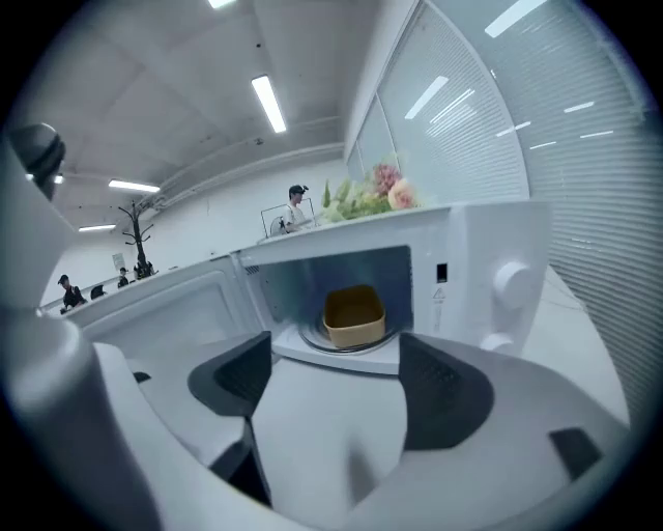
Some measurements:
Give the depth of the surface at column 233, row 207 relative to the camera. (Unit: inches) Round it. It's 148 inches away.
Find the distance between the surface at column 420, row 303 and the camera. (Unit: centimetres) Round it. Depth: 17 centimetres.
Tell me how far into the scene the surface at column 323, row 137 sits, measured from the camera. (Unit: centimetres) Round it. About 330 centimetres from the camera.
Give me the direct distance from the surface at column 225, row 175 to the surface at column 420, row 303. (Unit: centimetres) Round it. Around 475 centimetres.
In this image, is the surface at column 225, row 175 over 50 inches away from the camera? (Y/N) Y
